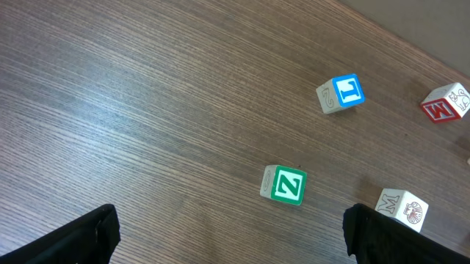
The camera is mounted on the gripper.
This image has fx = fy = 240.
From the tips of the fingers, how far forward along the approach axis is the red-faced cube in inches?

Roughly 7.2 inches.

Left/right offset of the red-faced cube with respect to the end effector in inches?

9.3 inches right.

